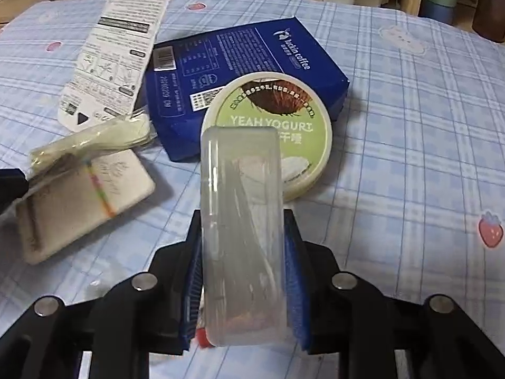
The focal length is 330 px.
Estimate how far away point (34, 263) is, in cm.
17.6
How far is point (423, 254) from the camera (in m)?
0.18
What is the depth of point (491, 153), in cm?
22.7
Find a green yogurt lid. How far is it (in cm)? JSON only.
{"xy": [261, 99], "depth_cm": 20.8}
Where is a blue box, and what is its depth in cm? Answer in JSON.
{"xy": [184, 77], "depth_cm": 25.7}
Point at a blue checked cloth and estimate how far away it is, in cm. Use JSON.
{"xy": [484, 175], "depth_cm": 21.3}
